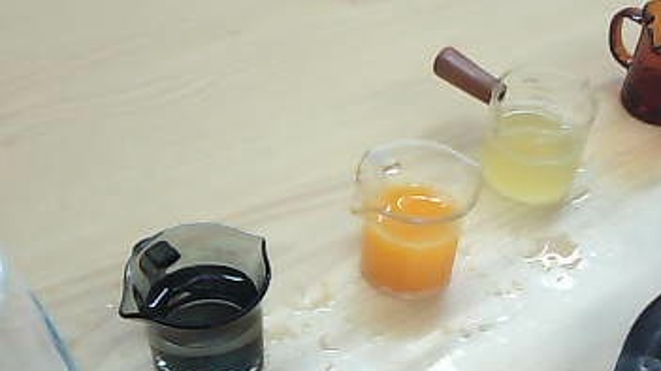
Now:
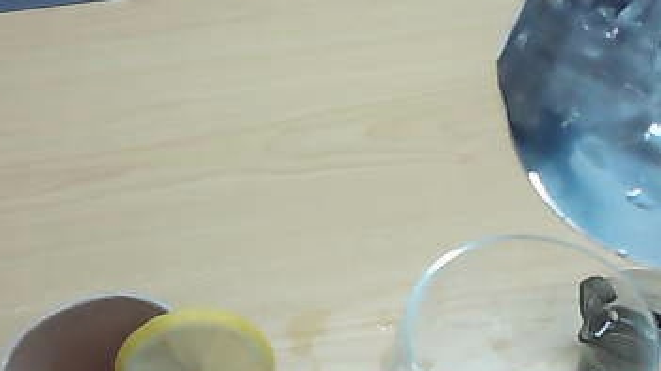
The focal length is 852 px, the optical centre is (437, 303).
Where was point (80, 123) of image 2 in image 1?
out of view
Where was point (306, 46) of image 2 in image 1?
out of view
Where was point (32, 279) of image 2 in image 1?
out of view
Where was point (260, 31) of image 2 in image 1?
out of view
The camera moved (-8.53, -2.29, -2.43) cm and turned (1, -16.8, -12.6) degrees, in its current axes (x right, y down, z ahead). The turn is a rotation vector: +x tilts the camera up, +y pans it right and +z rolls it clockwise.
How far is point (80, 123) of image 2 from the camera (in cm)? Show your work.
Match in image 1: out of view, so can't triangulate
Depth ≈ 55.7 cm
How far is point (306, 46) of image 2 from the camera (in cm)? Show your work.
Match in image 1: out of view, so can't triangulate
Depth ≈ 62.1 cm
